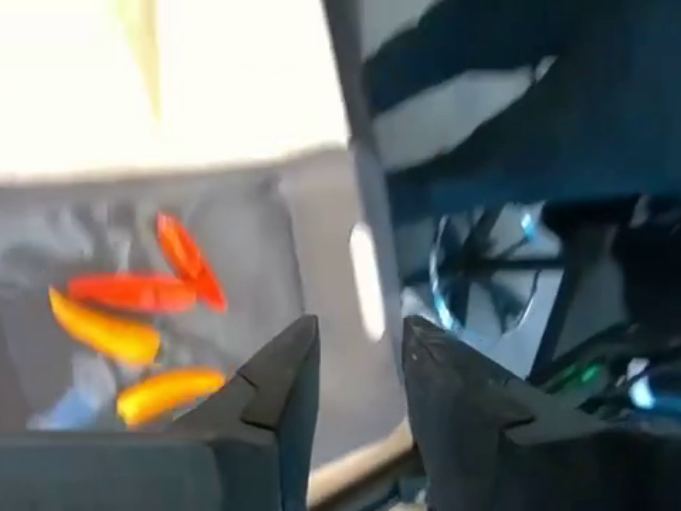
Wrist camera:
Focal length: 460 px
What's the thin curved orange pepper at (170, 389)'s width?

0.019 m

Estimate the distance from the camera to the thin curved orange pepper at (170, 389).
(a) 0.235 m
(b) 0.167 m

(a) 0.235 m

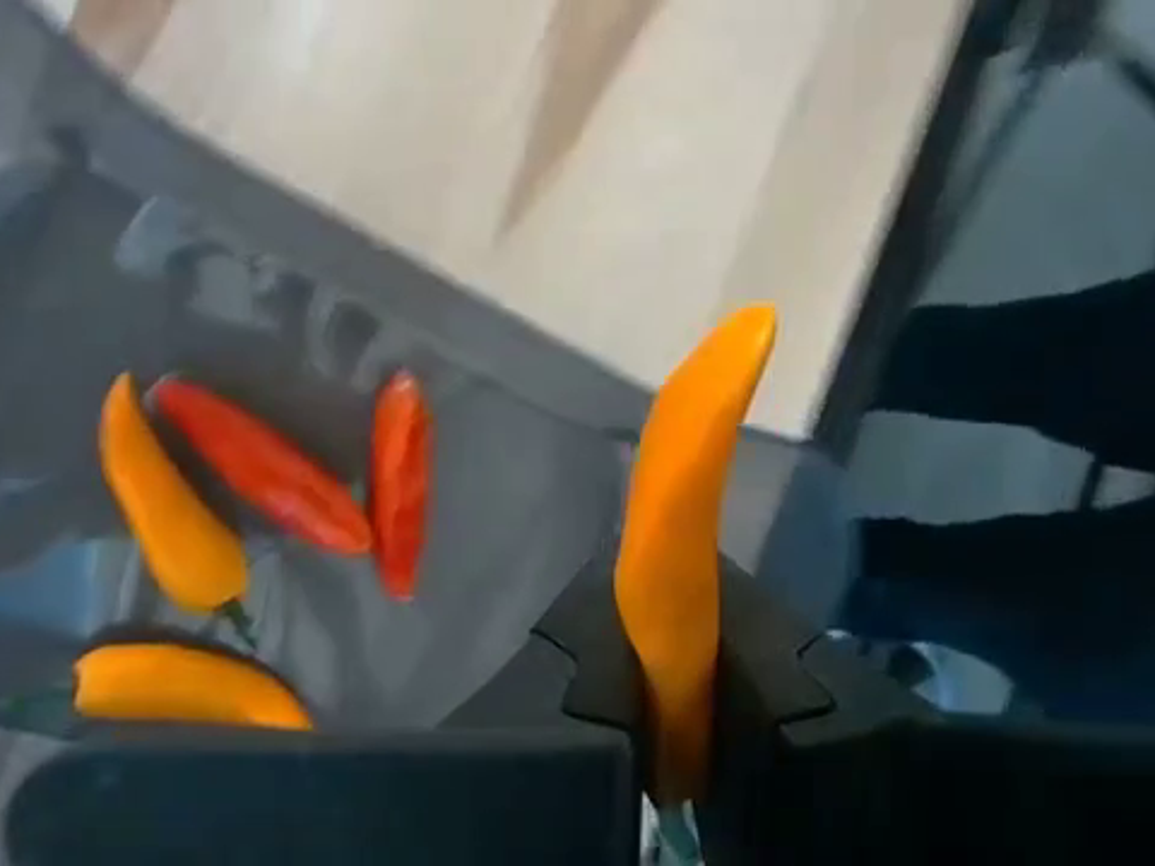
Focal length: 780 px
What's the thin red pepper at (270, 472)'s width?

0.016 m

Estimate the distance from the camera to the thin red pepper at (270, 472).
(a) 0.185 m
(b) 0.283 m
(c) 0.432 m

(a) 0.185 m

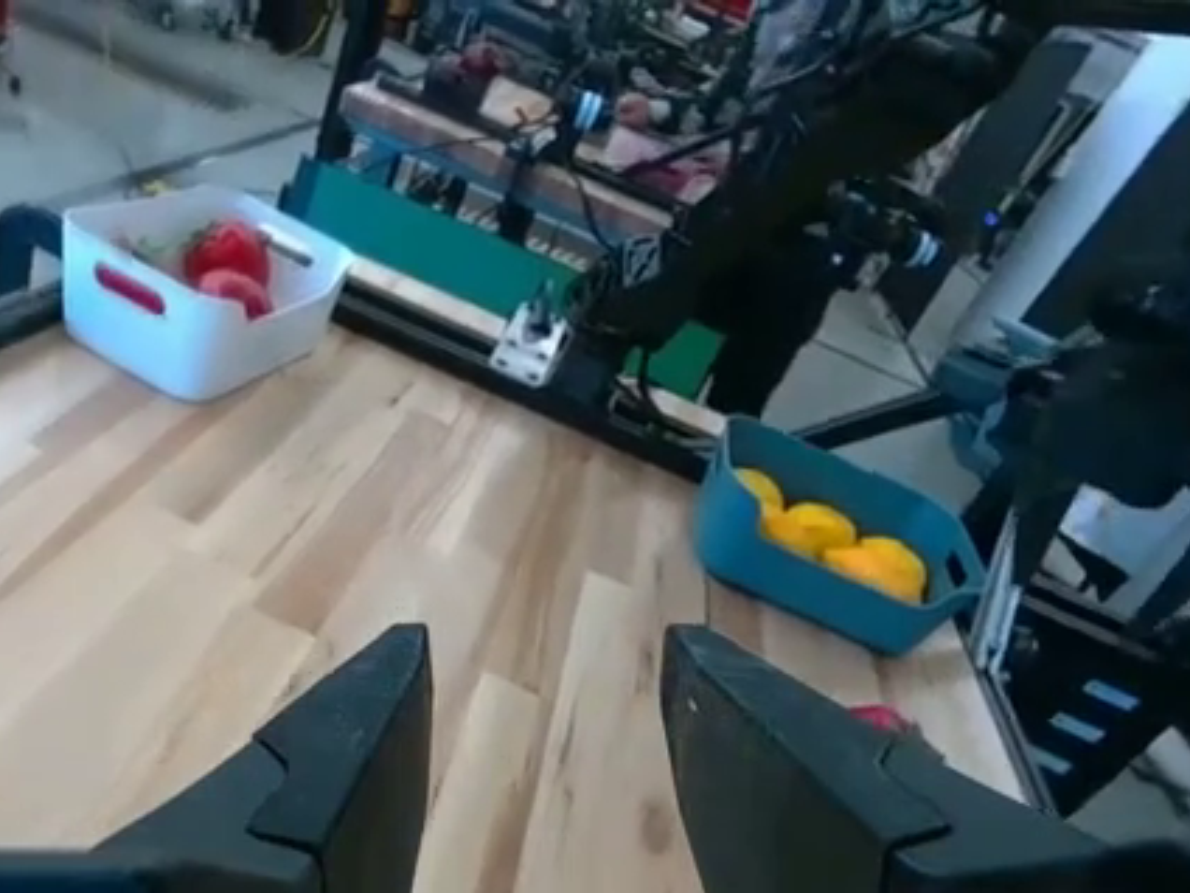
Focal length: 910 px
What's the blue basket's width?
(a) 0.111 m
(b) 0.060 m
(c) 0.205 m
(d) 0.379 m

(c) 0.205 m

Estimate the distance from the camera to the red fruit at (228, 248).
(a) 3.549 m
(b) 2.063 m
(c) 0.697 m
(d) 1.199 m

(c) 0.697 m

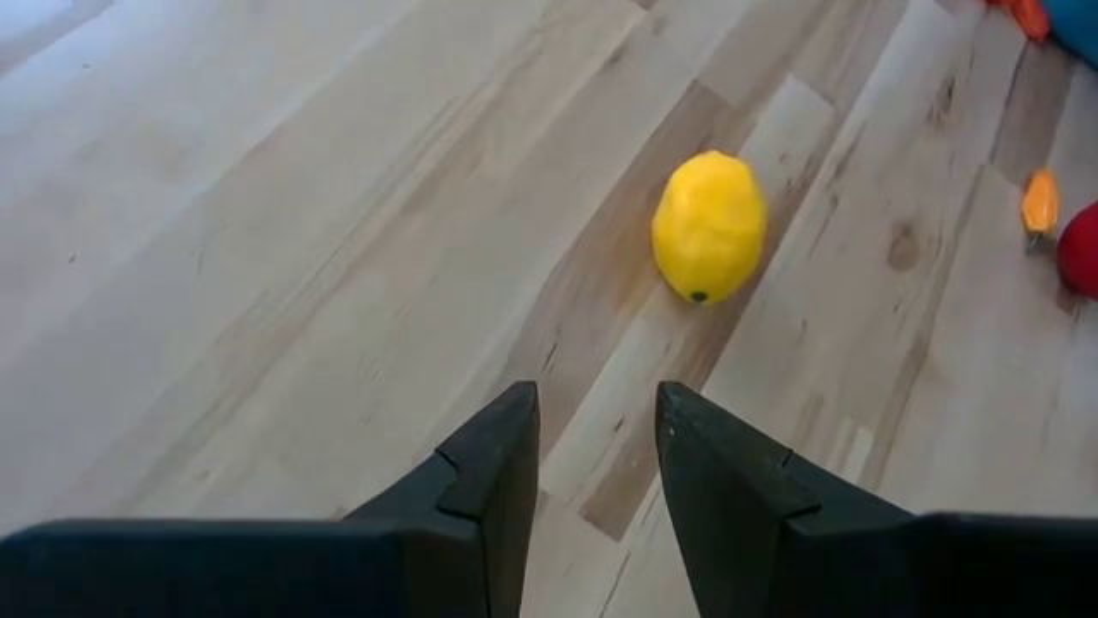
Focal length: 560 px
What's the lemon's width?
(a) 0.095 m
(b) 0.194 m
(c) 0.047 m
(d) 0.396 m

(c) 0.047 m

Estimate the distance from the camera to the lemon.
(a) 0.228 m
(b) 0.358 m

(a) 0.228 m

